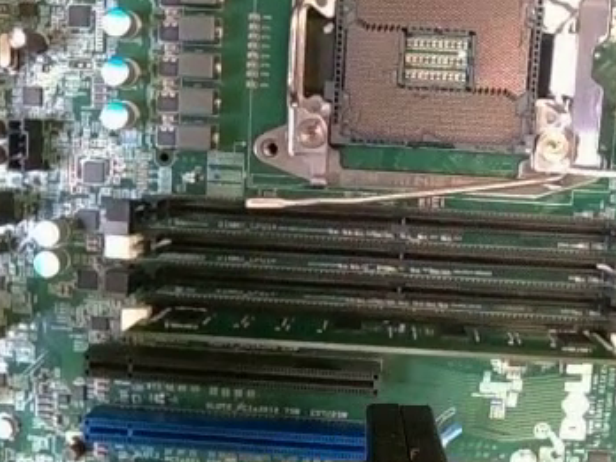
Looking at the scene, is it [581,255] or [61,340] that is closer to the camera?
[581,255]

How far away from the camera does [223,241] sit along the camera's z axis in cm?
21.0

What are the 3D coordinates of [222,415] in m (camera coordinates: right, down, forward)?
(-0.027, 0.058, 0.222)

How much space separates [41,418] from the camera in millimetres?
228

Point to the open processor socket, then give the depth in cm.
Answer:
(427, 61), 20.0 cm

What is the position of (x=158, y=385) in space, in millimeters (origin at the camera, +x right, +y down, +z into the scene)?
(-47, 49, 223)

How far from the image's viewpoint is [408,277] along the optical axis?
208 mm

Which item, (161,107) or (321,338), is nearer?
(321,338)

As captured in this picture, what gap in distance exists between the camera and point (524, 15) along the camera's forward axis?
19.4 centimetres

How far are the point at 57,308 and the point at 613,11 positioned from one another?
0.189 metres

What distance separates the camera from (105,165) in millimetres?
214

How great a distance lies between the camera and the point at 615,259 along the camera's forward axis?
196mm

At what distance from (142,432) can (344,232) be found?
0.087 metres

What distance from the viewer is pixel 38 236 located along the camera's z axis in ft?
0.693

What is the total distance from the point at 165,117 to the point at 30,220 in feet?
0.175

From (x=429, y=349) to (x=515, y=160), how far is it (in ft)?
0.199

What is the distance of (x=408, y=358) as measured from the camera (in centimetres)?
21.3

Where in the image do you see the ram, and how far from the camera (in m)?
(385,310), 0.209 m
